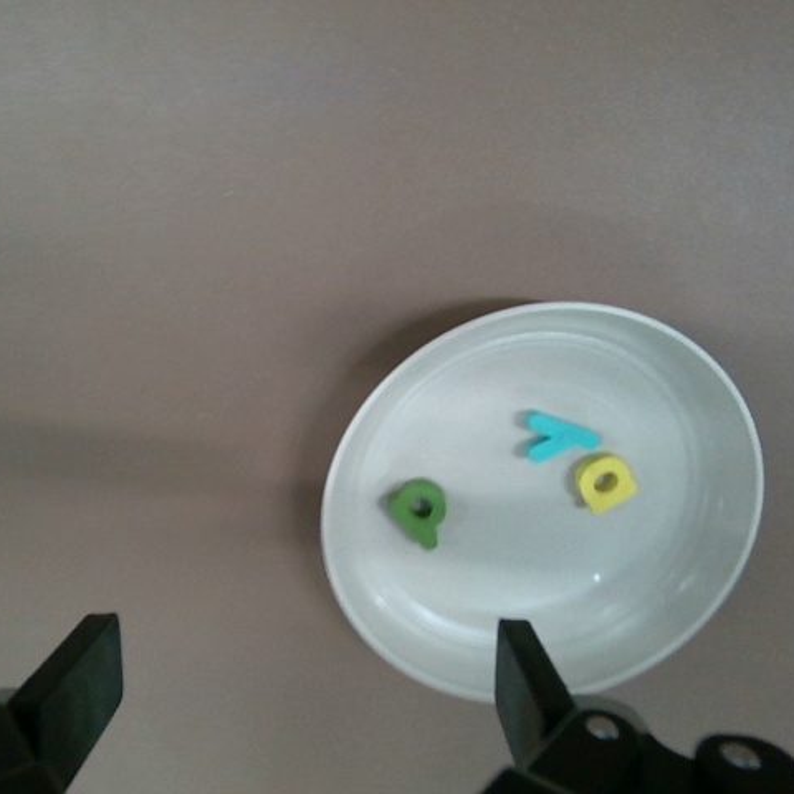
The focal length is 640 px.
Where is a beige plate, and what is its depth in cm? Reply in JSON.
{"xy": [535, 586], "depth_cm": 31.9}
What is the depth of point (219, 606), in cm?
32.2
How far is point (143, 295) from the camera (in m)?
0.28
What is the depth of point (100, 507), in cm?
30.4
